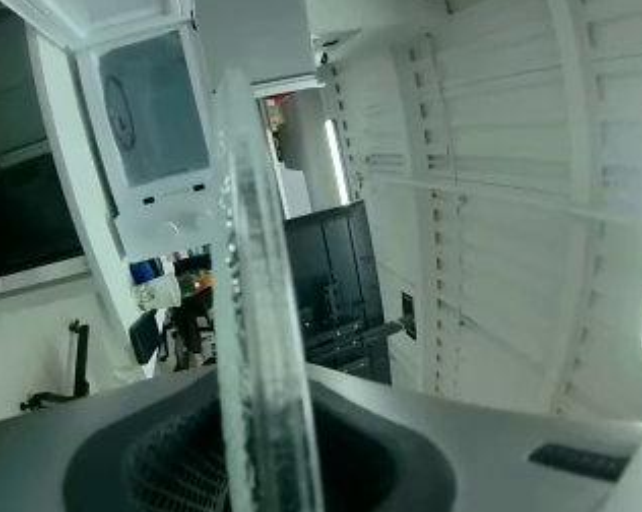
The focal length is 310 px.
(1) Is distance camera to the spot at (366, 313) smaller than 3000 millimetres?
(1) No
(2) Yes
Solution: 2
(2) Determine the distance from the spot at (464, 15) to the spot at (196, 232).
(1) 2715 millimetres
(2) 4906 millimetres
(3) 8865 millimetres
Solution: 1
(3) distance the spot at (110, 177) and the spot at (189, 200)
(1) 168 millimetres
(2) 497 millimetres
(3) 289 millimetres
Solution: 1
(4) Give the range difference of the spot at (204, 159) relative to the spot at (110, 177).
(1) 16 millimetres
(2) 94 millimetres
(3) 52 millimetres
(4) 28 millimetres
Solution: 2
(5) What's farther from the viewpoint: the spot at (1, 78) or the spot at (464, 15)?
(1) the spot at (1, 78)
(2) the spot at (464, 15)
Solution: 2
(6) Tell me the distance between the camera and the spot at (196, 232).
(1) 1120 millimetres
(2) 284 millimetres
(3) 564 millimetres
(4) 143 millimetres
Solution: 3
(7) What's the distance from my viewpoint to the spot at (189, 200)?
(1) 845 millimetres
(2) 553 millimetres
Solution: 2
